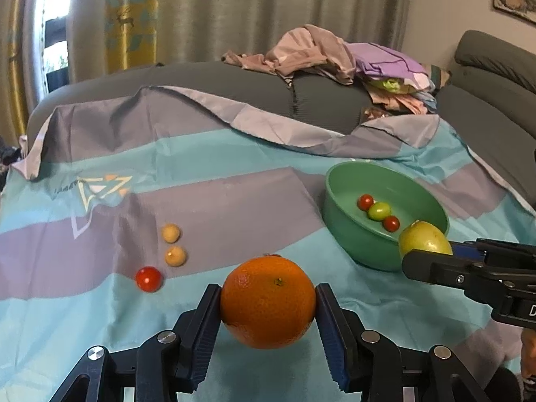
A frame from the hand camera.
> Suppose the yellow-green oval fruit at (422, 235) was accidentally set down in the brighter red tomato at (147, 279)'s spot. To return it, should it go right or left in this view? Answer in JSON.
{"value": "right"}
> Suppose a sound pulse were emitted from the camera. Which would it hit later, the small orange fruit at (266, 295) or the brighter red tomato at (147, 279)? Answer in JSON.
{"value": "the brighter red tomato"}
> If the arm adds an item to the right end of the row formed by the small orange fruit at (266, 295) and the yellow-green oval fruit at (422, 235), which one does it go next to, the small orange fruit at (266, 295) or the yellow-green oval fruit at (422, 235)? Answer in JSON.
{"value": "the yellow-green oval fruit"}
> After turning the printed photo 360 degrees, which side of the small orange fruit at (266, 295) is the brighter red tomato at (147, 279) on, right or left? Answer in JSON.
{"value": "left"}
